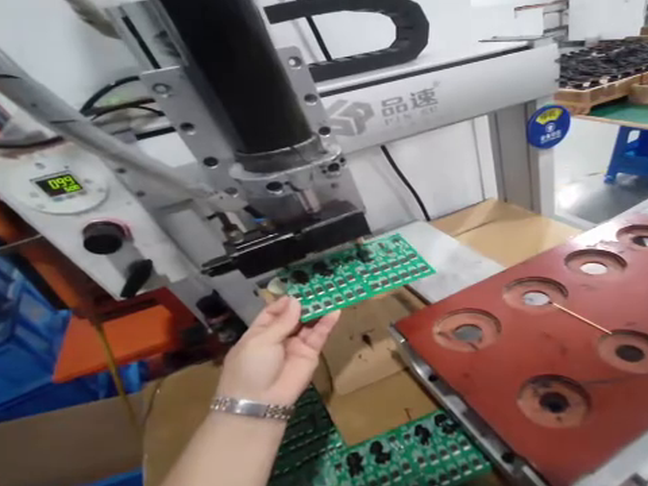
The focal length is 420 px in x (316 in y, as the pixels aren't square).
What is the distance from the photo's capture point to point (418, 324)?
0.383m

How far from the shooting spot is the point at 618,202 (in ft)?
6.083

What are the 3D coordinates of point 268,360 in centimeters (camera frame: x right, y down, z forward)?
(-3.8, 11.6, 34.3)

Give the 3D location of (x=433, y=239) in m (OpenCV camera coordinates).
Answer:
(0.173, -0.006, 0.645)

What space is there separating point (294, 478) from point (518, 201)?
1.995ft

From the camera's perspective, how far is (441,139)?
718mm

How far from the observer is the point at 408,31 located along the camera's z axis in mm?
468

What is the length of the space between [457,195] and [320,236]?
519 millimetres

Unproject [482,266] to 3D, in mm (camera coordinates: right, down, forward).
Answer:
(217, 44, 550)

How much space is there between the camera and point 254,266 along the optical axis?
0.357m

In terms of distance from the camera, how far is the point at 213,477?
30.1 cm

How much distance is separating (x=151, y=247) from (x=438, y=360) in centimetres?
31.8

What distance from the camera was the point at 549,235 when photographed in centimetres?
59.5

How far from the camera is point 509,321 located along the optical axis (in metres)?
0.348

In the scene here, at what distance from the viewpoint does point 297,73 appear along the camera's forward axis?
32.2 cm
